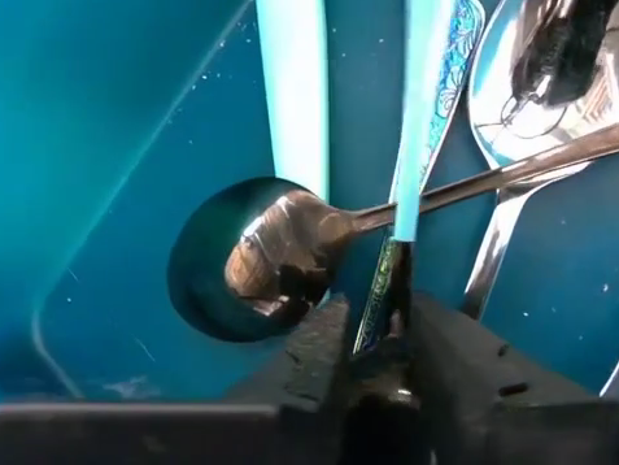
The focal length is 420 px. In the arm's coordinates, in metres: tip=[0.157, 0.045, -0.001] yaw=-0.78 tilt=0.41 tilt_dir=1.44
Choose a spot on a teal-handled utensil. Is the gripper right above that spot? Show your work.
Teal-handled utensil: pixel (291, 17)
Where the gripper would land: (382, 304)
Gap right in the picture ≈ -0.024 m
Gap up in the picture ≈ 0.079 m
Picture right, in the arm's axes = (cos(yaw), sin(yaw)) = (cos(-0.78), sin(-0.78)) = (0.711, -0.703)
Picture up, in the arm's axes = (-sin(yaw), cos(yaw)) = (0.703, 0.711)
Move = gap right * picture right + gap up * picture up = -0.024 * (0.711, -0.703) + 0.079 * (0.703, 0.711) = (0.038, 0.073) m
New position = tip + move = (0.157, 0.045) + (0.038, 0.073) = (0.195, 0.118) m
Distance to move = sqrt(0.038^2 + 0.073^2) = 0.082 m
Lined up (within 0.02 m)? 0.082 >= 0.02, so no
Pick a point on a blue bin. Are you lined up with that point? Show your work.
Blue bin: pixel (95, 109)
Where the gripper would land: (382, 304)
Gap right in the picture ≈ -0.084 m
Gap up in the picture ≈ 0.056 m
Picture right, in the arm's axes = (cos(yaw), sin(yaw)) = (cos(-0.78), sin(-0.78)) = (0.711, -0.703)
Picture up, in the arm's axes = (-sin(yaw), cos(yaw)) = (0.703, 0.711)
Move = gap right * picture right + gap up * picture up = -0.084 * (0.711, -0.703) + 0.056 * (0.703, 0.711) = (-0.020, 0.099) m
New position = tip + move = (0.157, 0.045) + (-0.020, 0.099) = (0.137, 0.144) m
Distance to move = sqrt((-0.020)^2 + 0.099^2) = 0.101 m
Lined up (within 0.02 m)? 0.101 >= 0.02, so no
